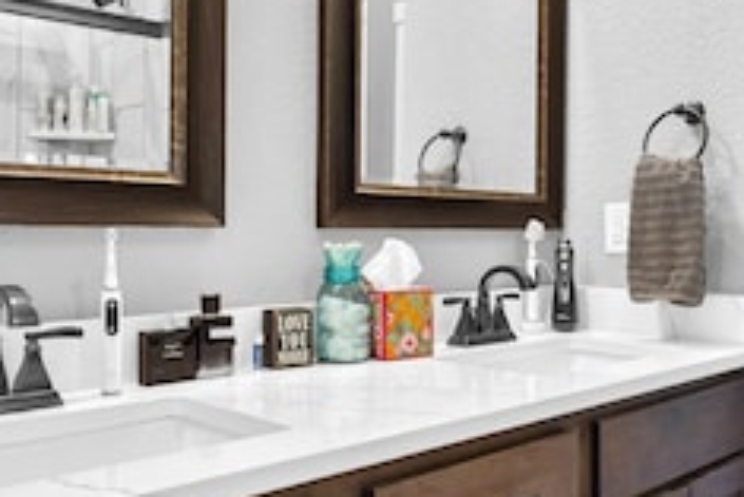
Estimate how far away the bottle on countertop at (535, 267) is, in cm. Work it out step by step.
Opposite edges: (538, 218), (537, 332)
Physical span ≈ 27.6 cm
Span in pixels = √((538 − 537)² + (332 − 218)²) = 114 px
Focal length ≈ 860 px
Depth = focal length × physical span ÷ span in pixels = 860 × 27.6 ÷ 114 = 208.2 cm
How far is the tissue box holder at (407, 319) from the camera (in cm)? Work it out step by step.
Opposite edges: (403, 288), (403, 360)
Physical span ≈ 14.1 cm
Span in pixels = 360 − 288 = 72 px
Depth = focal length × physical span ÷ span in pixels = 860 × 14.1 ÷ 72 = 168.4 cm
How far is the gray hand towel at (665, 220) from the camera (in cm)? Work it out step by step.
Opposite edges: (666, 155), (665, 304)
Physical span ≈ 32.4 cm
Span in pixels = √((666 − 665)² + (304 − 155)²) = 149 px
Depth = focal length × physical span ÷ span in pixels = 860 × 32.4 ÷ 149 = 187.0 cm
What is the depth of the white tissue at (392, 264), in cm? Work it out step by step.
Opposite edges: (362, 270), (423, 270)
Physical span ≈ 12.3 cm
Span in pixels = 423 − 362 = 61 px
Depth = focal length × physical span ÷ span in pixels = 860 × 12.3 ÷ 61 = 173.4 cm
